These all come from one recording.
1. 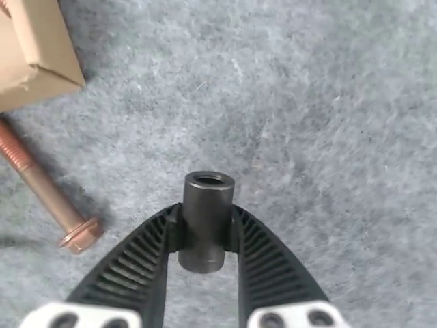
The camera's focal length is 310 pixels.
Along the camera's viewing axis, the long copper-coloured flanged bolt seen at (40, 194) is 15 cm out.
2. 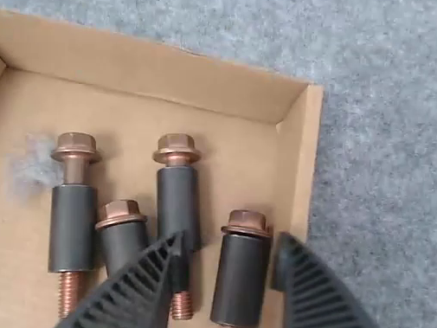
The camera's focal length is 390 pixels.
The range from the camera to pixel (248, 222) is 17 cm.
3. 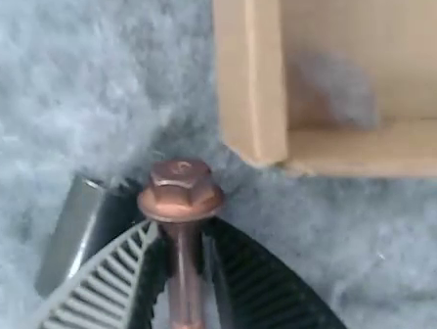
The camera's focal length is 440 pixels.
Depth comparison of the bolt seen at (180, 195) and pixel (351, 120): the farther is pixel (351, 120).
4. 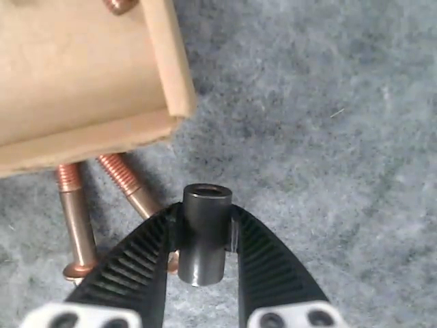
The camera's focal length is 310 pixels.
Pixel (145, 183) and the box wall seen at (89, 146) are 4 cm apart.
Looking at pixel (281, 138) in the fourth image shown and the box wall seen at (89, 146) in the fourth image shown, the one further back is pixel (281, 138) in the fourth image shown.
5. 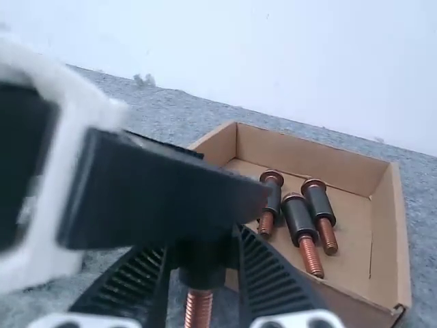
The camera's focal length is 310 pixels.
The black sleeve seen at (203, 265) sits 12 cm from the camera.
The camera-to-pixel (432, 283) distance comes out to 20 cm.
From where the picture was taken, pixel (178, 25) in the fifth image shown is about 46 cm away.
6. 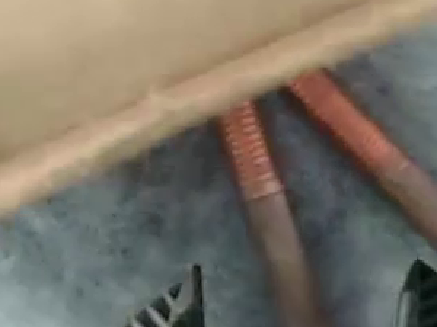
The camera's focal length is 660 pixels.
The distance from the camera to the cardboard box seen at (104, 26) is 12 cm.
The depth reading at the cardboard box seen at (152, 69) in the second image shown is 20 cm.
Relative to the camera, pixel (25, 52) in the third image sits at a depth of 11 cm.
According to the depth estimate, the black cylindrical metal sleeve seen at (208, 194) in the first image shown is 11 cm from the camera.
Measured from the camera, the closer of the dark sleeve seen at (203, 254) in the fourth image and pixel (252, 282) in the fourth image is pixel (252, 282) in the fourth image.
